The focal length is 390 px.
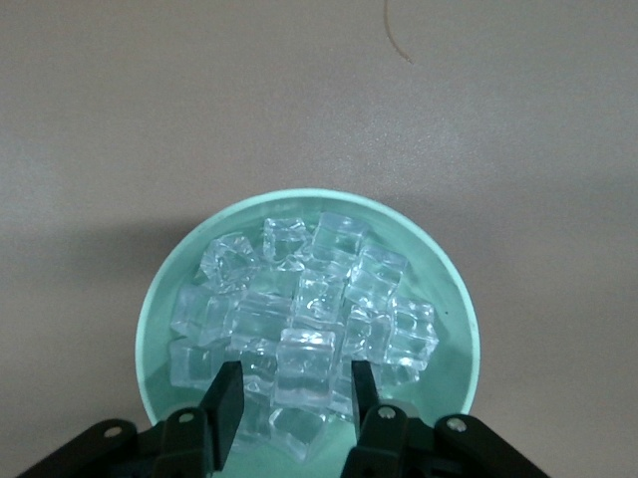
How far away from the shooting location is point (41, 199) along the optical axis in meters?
0.195

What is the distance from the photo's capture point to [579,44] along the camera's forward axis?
18.9cm

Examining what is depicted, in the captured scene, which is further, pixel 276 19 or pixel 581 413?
pixel 581 413

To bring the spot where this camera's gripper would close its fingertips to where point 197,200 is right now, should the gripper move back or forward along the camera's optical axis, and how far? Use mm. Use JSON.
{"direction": "forward", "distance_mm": 32}

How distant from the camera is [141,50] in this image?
0.615ft

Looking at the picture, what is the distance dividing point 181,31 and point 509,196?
183 millimetres

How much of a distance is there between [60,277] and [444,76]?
0.222 metres

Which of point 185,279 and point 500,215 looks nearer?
point 185,279

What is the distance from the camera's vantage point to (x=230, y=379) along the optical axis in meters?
0.143

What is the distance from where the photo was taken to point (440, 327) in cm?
16.7

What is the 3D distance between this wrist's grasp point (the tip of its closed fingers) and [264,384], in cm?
1.5

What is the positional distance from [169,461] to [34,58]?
0.202 meters

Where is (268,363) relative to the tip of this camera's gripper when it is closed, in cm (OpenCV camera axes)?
(-1.2, -0.6, 0.4)

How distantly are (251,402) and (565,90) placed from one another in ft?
0.701

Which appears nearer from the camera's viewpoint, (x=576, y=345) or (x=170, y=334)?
(x=170, y=334)

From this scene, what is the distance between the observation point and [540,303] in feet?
0.666

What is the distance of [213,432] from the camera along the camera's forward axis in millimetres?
120

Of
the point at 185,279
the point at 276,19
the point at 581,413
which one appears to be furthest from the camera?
the point at 581,413

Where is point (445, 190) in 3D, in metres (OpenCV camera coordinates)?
(0.063, -0.025, 0.196)

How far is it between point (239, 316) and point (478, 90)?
15.8cm

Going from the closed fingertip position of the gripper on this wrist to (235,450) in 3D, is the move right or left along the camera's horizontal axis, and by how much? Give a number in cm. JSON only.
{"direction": "left", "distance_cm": 2.7}

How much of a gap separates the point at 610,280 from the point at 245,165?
0.657 ft

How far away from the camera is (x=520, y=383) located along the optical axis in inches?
8.19

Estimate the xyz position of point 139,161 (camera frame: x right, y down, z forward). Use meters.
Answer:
(-0.092, -0.040, 0.193)

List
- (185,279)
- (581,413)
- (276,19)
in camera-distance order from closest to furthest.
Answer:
(185,279), (276,19), (581,413)

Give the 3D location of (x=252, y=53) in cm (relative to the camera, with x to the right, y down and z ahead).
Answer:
(-3.4, -9.2, 18.8)

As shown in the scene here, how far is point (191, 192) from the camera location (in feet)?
0.641
